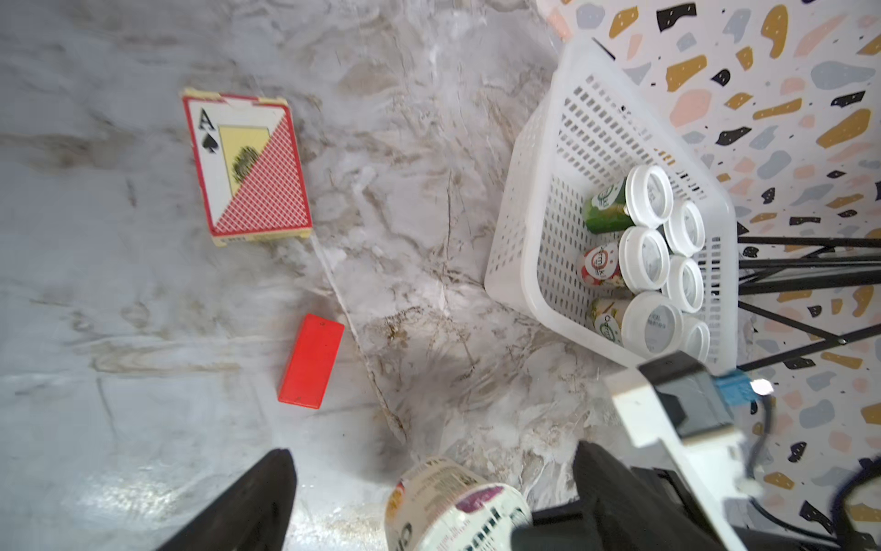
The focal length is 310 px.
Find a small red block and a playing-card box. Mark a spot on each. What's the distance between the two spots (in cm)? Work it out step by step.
Small red block: at (310, 366), depth ≈ 21.2 cm
Playing-card box: at (249, 169), depth ≈ 21.4 cm
Gap in the image plane ≈ 13.4 cm
Depth gap = 21.4 − 21.2 = 0.2 cm
Distance = √(gap in the image plane² + depth gap²) = √(13.4² + 0.2²) = 13.4 cm
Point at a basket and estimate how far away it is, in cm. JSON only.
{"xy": [594, 131], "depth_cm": 33.2}
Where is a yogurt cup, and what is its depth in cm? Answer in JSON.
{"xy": [634, 201], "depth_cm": 33.8}
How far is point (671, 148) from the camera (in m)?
0.347
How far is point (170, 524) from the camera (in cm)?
18.9
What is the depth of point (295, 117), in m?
0.252
